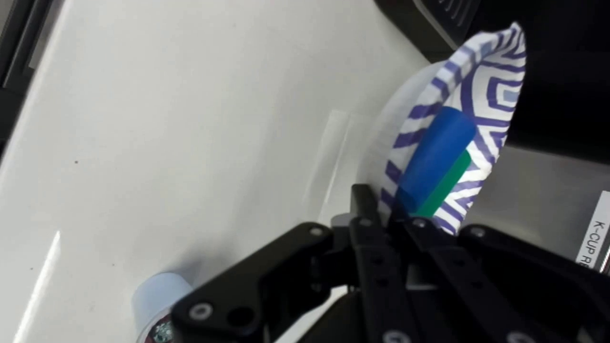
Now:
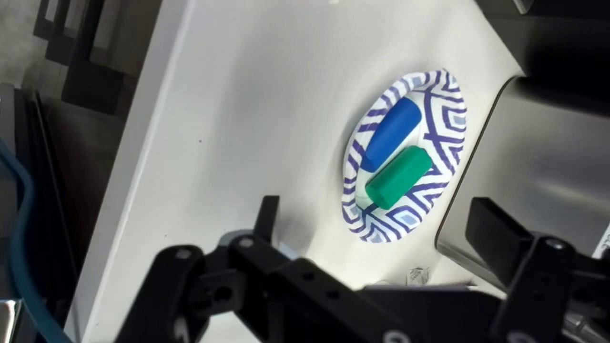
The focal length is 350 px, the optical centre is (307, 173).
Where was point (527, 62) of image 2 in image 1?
hidden
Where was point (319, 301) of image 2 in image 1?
on the gripper
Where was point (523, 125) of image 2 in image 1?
hidden
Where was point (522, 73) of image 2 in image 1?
hidden
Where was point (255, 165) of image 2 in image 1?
[152, 190]
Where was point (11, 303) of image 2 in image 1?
out of view
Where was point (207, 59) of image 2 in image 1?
[83, 71]
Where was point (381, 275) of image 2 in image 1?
hidden
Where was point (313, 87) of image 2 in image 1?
[222, 110]
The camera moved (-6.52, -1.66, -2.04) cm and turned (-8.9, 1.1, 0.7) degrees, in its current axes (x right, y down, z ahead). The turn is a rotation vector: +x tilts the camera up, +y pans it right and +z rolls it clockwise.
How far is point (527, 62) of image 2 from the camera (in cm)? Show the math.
Same point in image 1: hidden, so can't triangulate
Depth by eye ≈ 38.7 cm
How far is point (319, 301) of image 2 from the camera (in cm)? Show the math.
Same point in image 1: it moves with the camera, so can't triangulate
Depth by eye ≈ 8.2 cm
